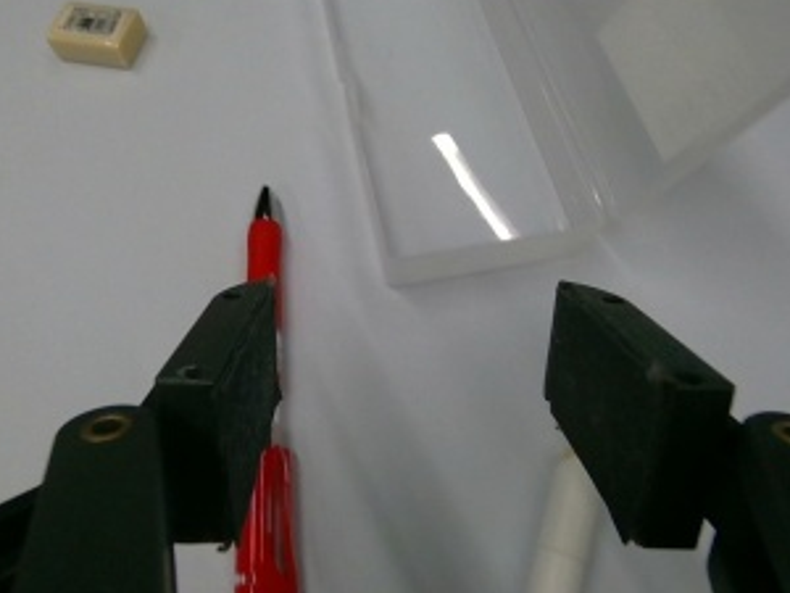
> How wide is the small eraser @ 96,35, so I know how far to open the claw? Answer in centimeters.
2.4 cm
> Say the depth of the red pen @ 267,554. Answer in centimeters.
14.8 cm
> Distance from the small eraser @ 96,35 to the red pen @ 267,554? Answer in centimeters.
20.6 cm
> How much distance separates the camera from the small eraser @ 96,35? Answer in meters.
0.230 m
